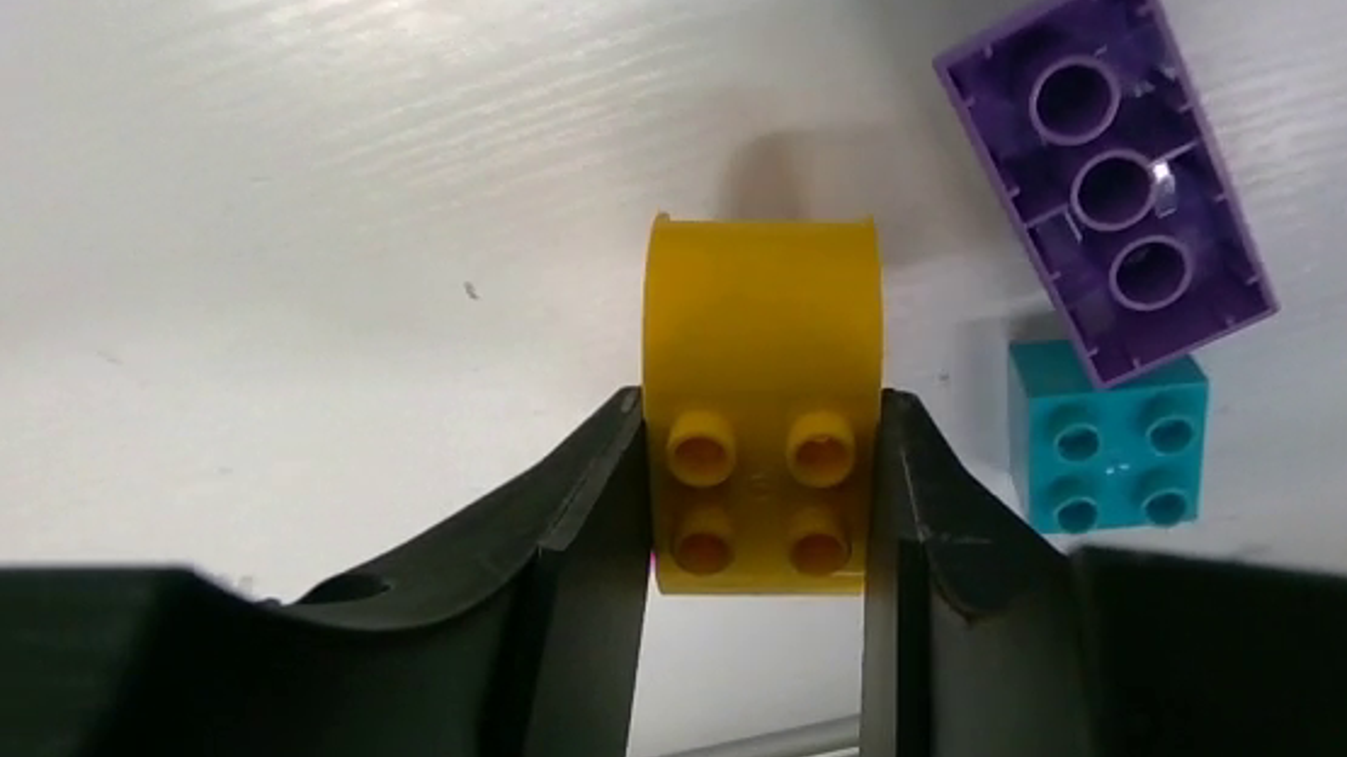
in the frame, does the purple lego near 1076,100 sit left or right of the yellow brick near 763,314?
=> right
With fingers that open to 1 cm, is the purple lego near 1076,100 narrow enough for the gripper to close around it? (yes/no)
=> no
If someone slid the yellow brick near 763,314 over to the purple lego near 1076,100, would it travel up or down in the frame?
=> up
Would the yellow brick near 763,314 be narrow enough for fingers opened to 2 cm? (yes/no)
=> no
